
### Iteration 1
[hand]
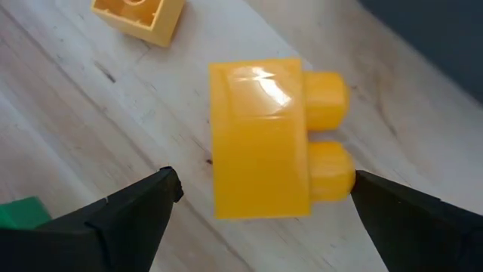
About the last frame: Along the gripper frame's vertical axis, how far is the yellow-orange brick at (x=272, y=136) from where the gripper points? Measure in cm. up 2.3

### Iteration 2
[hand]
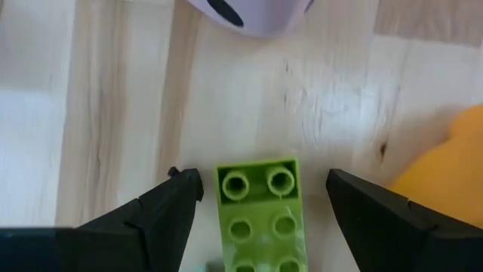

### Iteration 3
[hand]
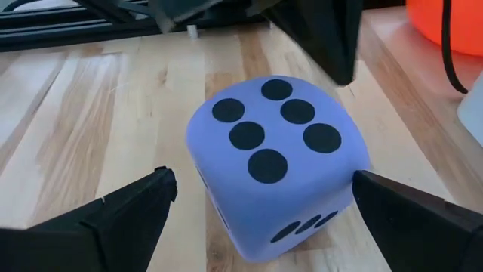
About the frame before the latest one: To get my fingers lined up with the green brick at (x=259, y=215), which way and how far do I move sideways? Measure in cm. left 0.4

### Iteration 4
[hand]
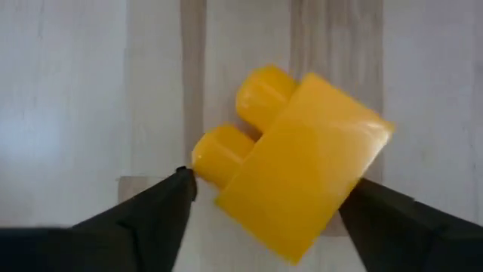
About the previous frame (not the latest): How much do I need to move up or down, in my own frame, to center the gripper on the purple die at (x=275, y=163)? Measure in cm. up 0.8
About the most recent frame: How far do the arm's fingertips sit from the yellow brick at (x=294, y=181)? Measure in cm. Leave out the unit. 2.7
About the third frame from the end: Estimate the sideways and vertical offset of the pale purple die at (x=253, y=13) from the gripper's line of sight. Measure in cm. left 0.7 / up 6.6
